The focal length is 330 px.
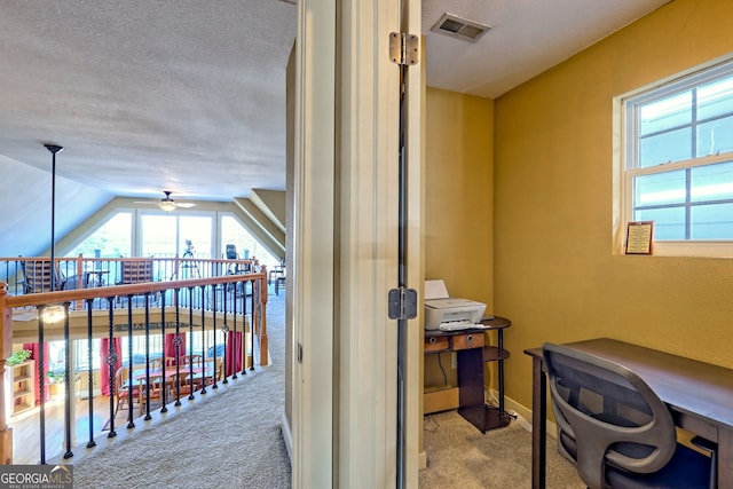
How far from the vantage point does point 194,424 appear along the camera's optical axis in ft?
7.17

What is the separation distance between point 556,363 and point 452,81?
199cm

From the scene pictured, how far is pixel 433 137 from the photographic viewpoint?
95.8 inches

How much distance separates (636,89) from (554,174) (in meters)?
0.59

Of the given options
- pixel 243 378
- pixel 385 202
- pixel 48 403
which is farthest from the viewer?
pixel 48 403

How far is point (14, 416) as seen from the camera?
544 centimetres

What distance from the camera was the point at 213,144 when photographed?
406cm

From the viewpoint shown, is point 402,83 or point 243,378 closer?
point 402,83

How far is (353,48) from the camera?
92 cm

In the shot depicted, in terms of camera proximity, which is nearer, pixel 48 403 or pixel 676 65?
pixel 676 65

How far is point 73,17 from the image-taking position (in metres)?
1.68

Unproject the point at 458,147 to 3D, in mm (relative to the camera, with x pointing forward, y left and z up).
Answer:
(2539, -715, 755)

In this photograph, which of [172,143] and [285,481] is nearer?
[285,481]

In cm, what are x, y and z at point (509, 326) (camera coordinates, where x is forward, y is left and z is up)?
(240, -105, -61)

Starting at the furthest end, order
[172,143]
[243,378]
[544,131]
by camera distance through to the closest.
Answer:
1. [172,143]
2. [243,378]
3. [544,131]

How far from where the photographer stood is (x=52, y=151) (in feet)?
13.4

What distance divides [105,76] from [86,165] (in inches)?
146

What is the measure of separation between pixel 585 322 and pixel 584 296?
0.16 m

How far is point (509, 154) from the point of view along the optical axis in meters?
2.53

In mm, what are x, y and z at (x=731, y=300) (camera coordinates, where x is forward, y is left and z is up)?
(1404, -1566, -241)

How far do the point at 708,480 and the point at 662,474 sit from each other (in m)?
0.12

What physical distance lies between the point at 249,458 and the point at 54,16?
101 inches

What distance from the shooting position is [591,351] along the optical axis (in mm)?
1614
